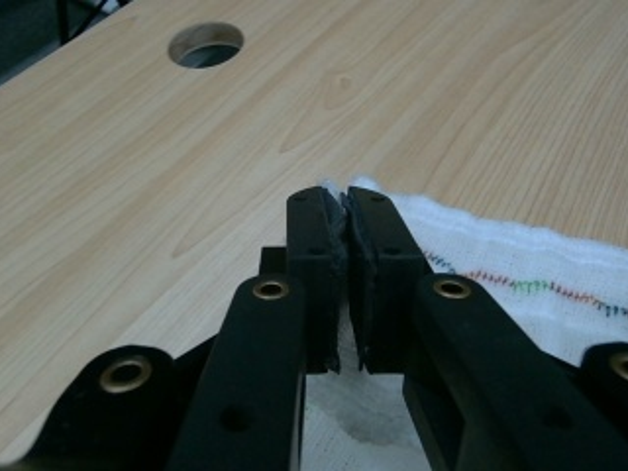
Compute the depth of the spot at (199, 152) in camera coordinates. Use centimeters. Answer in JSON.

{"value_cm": 22.0}

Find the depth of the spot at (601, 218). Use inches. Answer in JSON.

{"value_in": 7.4}

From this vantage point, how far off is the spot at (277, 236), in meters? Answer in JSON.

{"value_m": 0.190}

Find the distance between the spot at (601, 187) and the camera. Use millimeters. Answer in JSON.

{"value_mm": 198}

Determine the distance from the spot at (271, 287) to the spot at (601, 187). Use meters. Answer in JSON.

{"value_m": 0.189}

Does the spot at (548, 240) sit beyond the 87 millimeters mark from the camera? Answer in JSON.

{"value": true}

